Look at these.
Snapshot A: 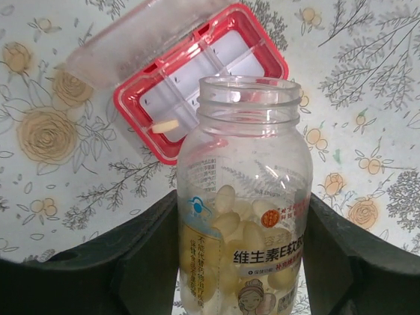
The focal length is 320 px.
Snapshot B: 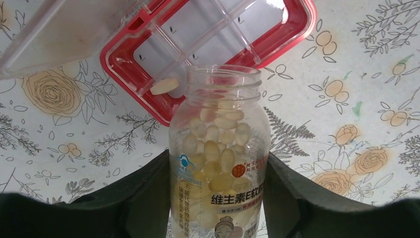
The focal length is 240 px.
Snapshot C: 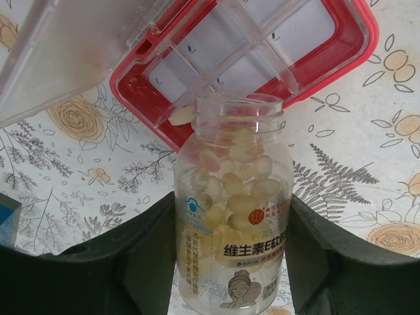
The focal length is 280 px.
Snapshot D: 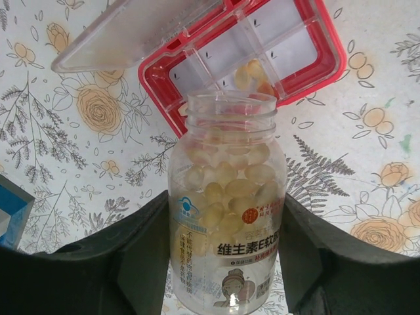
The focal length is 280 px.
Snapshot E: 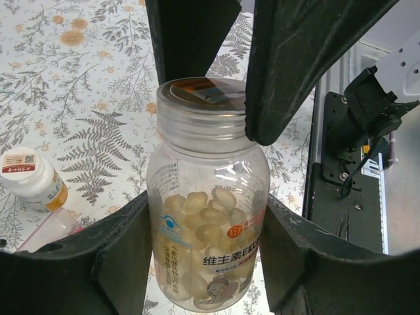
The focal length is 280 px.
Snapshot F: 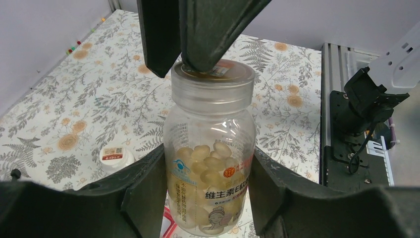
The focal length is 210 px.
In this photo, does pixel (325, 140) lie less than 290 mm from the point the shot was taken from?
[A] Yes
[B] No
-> B
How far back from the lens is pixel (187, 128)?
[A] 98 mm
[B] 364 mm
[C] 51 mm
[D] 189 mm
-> A
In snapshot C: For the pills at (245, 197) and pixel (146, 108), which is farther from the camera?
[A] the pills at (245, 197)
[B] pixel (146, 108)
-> B
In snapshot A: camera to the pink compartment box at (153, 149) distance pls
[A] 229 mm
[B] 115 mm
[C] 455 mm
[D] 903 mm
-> A
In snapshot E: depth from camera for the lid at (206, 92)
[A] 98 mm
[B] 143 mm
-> A
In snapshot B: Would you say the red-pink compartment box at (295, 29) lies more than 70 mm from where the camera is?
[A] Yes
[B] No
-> A
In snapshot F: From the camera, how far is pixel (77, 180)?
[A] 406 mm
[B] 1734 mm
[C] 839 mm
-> A
